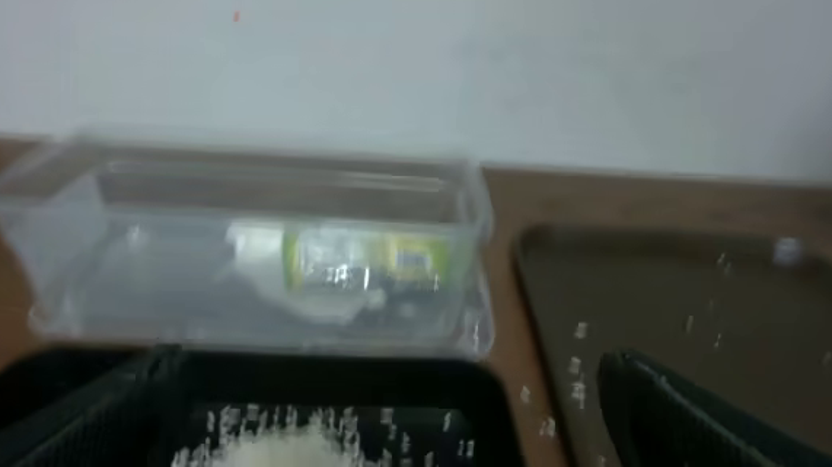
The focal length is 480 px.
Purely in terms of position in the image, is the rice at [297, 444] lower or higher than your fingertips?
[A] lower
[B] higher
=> [A] lower
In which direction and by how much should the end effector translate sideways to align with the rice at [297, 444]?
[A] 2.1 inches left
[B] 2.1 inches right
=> [A] 2.1 inches left
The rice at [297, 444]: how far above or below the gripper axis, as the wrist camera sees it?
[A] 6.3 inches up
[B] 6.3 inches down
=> [B] 6.3 inches down
